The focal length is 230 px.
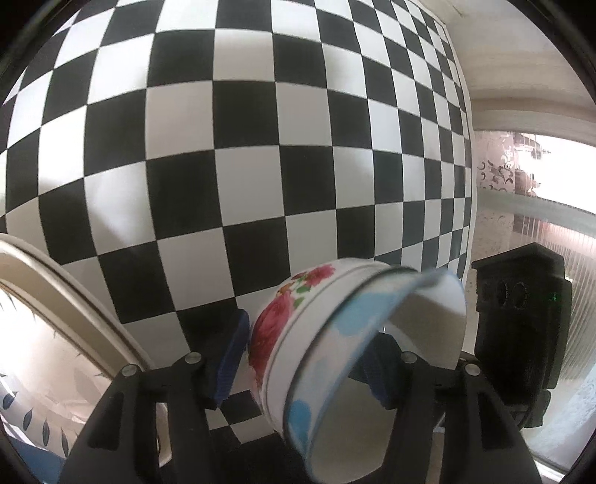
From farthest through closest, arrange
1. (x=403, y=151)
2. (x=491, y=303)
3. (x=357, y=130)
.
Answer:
(x=403, y=151)
(x=357, y=130)
(x=491, y=303)

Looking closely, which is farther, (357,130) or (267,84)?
(357,130)

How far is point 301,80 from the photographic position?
0.115 m

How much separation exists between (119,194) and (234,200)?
0.215 ft

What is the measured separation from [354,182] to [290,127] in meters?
0.059

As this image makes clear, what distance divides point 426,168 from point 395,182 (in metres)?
0.054

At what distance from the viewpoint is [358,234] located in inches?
6.52

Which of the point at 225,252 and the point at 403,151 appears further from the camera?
the point at 403,151

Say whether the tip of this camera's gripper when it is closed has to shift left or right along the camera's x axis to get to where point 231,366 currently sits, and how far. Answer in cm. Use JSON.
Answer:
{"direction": "left", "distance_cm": 2.9}

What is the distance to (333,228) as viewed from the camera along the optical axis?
154mm

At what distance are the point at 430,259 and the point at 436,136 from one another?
0.137m

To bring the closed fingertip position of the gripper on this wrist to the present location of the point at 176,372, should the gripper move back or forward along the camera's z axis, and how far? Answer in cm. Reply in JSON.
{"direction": "back", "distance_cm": 6.3}

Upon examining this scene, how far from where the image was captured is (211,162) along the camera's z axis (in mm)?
109

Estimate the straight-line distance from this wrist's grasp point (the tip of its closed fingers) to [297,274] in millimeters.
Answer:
24

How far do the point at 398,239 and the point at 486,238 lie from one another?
0.321 meters

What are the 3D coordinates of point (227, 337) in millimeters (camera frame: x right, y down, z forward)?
(-33, 39, 96)

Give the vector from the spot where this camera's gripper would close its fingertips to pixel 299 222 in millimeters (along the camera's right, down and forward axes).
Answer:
(1, -53, 11)

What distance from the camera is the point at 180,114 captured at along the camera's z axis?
0.093 metres

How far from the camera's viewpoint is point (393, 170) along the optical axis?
16.8 centimetres

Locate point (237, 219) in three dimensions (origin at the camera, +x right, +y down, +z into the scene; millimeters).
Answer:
(-34, -18, 123)

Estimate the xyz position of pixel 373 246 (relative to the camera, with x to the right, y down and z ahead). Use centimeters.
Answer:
(5.9, -0.4, 17.6)

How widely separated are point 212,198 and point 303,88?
0.090 m

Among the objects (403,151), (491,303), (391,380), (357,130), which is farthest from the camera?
(403,151)

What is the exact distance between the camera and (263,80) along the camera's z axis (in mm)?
106

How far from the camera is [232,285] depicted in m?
0.131

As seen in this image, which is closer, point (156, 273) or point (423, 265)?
point (156, 273)

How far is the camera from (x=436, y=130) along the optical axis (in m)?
0.186
